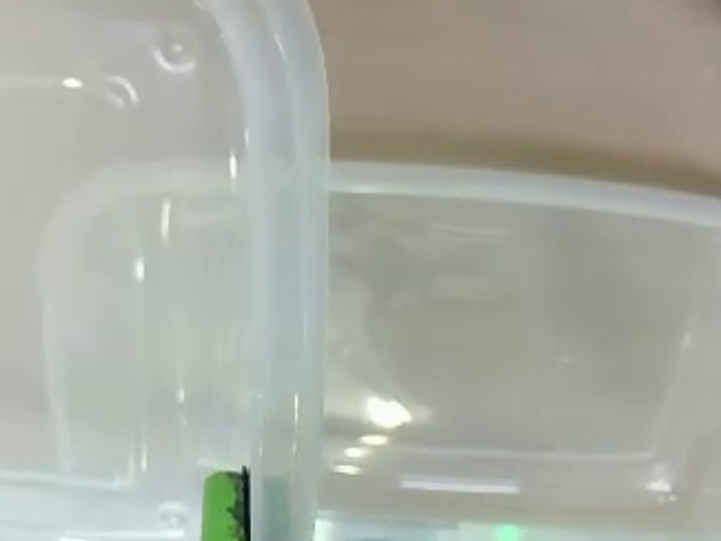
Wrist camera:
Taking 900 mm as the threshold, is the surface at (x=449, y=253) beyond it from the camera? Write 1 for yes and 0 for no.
0
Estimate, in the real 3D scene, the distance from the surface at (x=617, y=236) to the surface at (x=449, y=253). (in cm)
8.1 cm
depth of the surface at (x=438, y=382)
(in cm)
39.1 cm
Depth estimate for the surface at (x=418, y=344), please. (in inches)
15.1 in
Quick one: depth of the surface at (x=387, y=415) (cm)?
39.7 cm
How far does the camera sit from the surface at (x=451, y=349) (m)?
0.385 m
